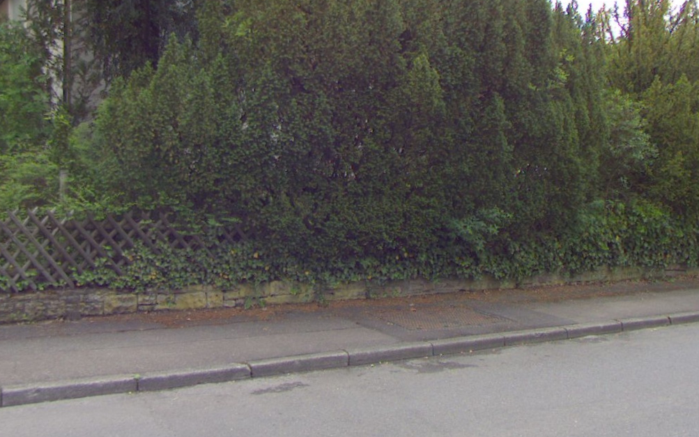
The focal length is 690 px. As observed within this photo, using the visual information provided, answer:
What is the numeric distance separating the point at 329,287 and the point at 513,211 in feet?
9.66

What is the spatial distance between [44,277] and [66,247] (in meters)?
0.36

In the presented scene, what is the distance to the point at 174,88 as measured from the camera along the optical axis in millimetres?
7178

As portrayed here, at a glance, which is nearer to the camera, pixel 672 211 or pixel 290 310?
pixel 290 310

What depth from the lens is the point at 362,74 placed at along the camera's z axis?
7.78 metres

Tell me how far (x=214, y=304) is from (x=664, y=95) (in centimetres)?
843

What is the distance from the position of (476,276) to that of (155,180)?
483cm

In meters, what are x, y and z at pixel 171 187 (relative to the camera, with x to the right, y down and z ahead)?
(-1.93, -0.33, 7.26)

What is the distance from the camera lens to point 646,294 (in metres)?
10.3

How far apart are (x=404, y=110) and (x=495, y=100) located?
4.15ft

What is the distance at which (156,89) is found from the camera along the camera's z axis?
7.16 meters

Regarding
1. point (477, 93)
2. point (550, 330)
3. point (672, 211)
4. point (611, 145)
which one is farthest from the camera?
point (672, 211)

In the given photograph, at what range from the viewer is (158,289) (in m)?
7.30

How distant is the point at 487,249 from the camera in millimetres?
10200

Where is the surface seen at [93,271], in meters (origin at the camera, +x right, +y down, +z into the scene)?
(-2.66, 0.54, 6.89)

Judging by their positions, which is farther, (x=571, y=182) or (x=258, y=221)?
(x=571, y=182)

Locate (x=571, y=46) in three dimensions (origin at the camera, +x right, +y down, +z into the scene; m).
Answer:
(3.11, -2.36, 10.22)

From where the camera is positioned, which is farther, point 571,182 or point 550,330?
point 571,182

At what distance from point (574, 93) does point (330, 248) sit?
169 inches

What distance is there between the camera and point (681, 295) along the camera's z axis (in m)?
10.4

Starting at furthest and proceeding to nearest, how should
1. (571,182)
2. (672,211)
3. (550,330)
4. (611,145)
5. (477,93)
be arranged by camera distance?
1. (672,211)
2. (611,145)
3. (571,182)
4. (477,93)
5. (550,330)

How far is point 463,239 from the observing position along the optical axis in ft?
32.4

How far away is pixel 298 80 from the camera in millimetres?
7711
